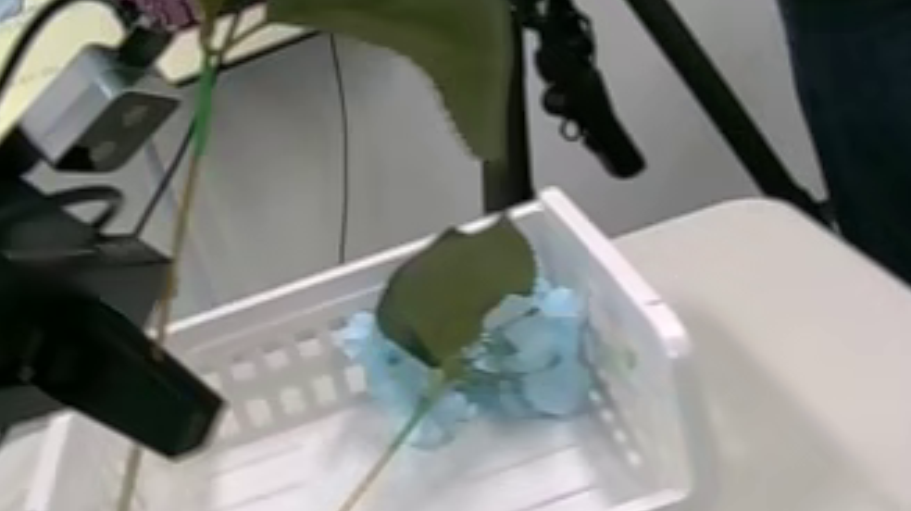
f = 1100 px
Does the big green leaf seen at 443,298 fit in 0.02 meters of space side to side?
no

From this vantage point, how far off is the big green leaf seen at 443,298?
approx. 68.3 centimeters

